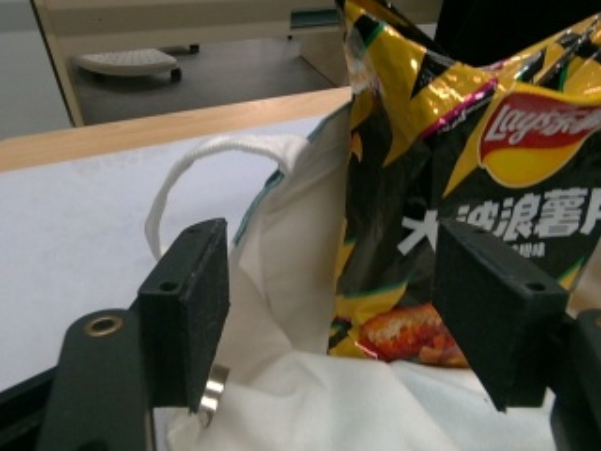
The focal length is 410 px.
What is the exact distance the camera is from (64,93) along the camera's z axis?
125.7 cm

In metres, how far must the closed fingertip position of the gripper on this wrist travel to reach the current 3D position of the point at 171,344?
0.05

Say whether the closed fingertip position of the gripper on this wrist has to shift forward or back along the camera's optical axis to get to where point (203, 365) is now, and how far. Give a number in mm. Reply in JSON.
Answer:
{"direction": "back", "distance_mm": 33}

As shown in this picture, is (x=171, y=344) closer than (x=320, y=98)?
Yes

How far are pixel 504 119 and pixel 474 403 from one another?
0.13 metres

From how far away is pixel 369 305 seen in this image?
20.6cm

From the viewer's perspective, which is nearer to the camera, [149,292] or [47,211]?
[149,292]

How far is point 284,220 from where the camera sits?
0.26 meters

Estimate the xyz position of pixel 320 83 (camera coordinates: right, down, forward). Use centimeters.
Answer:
(9.2, -67.1, 192.8)

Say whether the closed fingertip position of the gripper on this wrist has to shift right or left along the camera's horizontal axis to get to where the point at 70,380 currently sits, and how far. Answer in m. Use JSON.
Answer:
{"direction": "left", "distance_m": 0.037}

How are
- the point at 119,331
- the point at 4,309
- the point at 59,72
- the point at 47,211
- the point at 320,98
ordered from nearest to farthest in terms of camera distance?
the point at 119,331
the point at 4,309
the point at 47,211
the point at 320,98
the point at 59,72

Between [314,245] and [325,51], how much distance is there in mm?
1861

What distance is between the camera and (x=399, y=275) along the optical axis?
0.19m

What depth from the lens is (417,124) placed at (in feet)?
0.50

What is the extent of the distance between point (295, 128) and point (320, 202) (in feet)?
0.75

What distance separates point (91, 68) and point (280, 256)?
1.80 m

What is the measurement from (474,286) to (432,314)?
0.397 feet

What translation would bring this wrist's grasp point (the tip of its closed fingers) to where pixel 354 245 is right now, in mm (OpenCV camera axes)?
(21, 3, 102)

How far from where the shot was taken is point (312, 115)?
51.5 centimetres

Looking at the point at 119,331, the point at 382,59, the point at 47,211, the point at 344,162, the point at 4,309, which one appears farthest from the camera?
the point at 47,211

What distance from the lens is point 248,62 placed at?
6.721 feet

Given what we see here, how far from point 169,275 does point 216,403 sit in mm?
120

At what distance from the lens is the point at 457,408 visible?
19.1 cm

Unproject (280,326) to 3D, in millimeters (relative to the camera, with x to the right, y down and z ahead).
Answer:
(-13, 64, 258)

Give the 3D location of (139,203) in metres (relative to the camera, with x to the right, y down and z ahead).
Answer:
(-0.137, -0.018, 0.343)

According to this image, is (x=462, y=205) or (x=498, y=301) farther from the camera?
(x=462, y=205)

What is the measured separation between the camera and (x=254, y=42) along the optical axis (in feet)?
7.40
